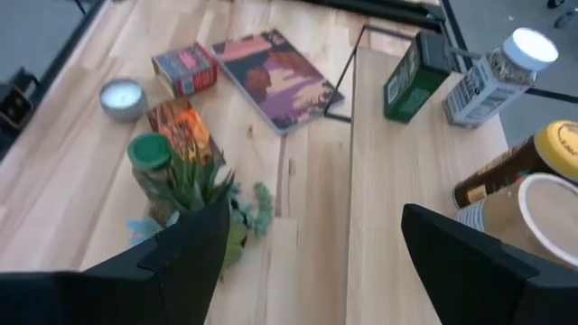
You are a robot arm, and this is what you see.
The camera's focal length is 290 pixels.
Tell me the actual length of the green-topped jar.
0.072 m

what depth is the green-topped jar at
0.308 m

